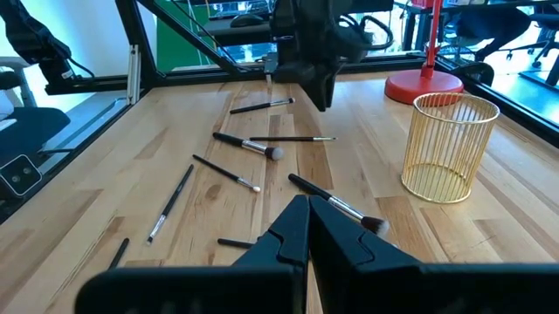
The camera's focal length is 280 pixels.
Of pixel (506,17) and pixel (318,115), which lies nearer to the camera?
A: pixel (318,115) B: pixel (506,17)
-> A
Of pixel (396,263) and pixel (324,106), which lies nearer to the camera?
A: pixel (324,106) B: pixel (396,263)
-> B
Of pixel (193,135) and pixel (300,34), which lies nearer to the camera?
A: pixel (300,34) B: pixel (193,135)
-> A
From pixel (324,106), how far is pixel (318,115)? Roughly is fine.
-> 2 inches
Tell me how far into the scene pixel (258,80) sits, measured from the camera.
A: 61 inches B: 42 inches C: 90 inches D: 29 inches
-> D
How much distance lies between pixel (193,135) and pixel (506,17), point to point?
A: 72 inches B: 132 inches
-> B
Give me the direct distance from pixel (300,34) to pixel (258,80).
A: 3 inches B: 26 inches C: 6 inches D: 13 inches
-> D
